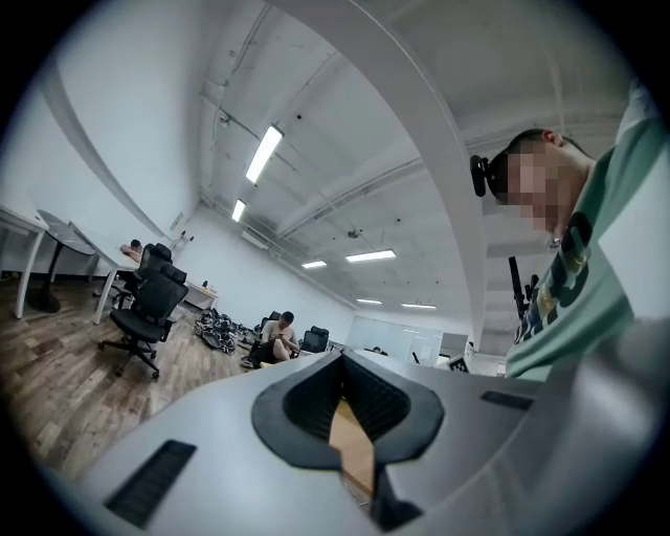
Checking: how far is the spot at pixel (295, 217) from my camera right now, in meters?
About 4.067 m.
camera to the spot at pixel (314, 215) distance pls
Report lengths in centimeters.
About 352.9 cm.
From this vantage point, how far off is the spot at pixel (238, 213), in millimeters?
About 3526 mm.
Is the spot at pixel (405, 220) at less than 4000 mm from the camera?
Yes.
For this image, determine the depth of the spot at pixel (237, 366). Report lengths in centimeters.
About 212.0 cm.
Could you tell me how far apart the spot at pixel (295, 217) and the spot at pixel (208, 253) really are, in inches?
About 125.4 in.
